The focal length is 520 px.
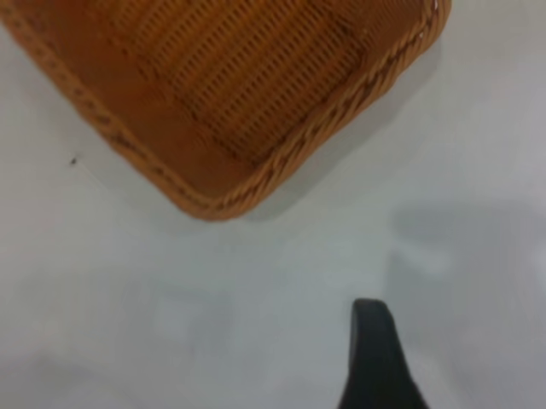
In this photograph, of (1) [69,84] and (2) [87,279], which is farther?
(2) [87,279]

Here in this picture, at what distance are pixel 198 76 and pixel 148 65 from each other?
0.129 ft

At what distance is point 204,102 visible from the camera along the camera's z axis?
0.384m

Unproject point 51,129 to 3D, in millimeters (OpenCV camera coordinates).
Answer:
(-170, -62, 410)

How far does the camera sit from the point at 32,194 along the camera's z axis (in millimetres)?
408

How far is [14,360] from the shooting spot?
40.4 centimetres

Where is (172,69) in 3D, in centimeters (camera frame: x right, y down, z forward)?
(-7.2, -10.4, 39.0)

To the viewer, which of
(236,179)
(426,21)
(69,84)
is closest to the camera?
(426,21)

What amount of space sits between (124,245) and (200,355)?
10.0cm

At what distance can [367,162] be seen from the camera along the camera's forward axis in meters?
0.369

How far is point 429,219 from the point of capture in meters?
0.358

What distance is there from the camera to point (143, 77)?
0.384 metres

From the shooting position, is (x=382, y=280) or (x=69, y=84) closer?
(x=69, y=84)

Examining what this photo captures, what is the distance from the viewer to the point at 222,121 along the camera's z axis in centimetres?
38.2

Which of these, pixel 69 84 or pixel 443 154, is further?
pixel 443 154

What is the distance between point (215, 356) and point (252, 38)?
23.4cm

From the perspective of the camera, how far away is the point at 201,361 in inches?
14.87

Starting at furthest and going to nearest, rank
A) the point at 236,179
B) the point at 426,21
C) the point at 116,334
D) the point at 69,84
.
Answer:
the point at 116,334, the point at 236,179, the point at 69,84, the point at 426,21

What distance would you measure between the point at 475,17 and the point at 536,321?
0.693ft

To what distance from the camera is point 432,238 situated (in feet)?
1.171

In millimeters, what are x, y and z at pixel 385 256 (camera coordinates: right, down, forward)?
(81, 33, 361)

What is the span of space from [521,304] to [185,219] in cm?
23.9

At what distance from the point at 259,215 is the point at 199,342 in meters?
0.103
